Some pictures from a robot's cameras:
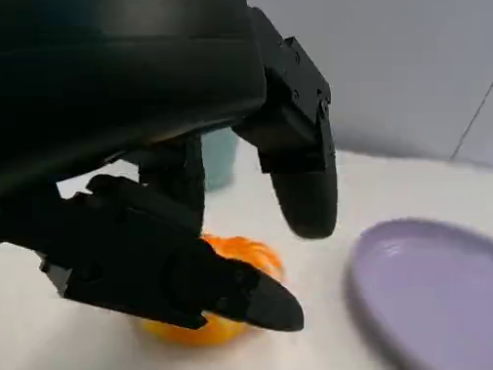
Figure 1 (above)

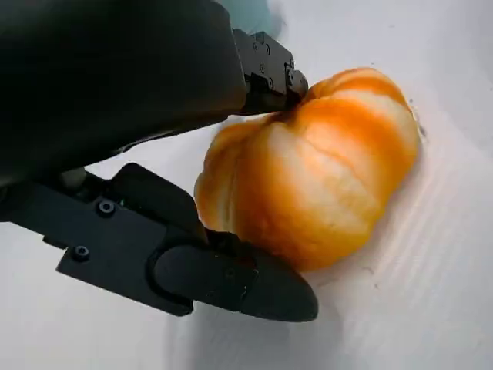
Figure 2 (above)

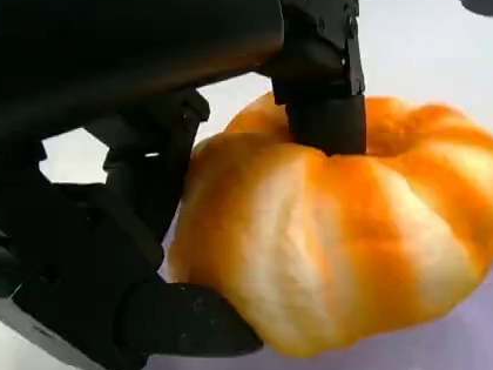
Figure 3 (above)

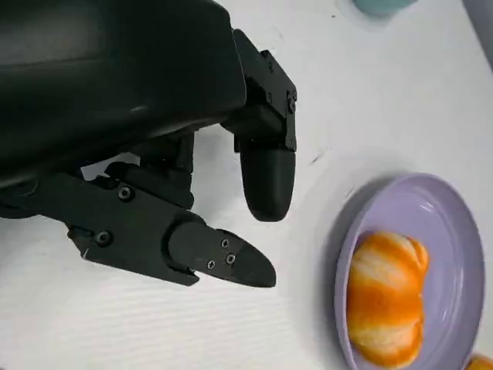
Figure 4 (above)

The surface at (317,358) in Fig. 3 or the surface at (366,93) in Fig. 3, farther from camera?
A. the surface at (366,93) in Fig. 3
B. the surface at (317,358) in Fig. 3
A
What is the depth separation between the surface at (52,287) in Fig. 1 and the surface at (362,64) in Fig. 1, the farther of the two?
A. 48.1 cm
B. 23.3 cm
B
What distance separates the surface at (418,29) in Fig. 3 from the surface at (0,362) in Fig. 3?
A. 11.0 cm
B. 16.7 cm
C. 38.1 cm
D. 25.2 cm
C
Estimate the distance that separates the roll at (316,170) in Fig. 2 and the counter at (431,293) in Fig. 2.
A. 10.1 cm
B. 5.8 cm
B
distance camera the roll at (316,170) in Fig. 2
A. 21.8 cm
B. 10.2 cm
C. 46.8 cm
B
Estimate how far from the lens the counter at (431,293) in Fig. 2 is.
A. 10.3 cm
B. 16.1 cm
A
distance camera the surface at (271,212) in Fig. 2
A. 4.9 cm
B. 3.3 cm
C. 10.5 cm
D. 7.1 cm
C
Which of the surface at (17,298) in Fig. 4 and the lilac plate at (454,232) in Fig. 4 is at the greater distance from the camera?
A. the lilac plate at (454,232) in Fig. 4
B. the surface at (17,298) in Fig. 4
A
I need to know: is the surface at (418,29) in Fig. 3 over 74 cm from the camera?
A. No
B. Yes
A
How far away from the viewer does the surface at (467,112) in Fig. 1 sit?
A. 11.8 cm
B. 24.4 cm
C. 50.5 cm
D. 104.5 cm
C
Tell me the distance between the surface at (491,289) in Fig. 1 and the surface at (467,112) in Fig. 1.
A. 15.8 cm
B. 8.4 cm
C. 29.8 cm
C
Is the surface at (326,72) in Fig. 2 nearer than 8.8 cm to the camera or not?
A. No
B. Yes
A
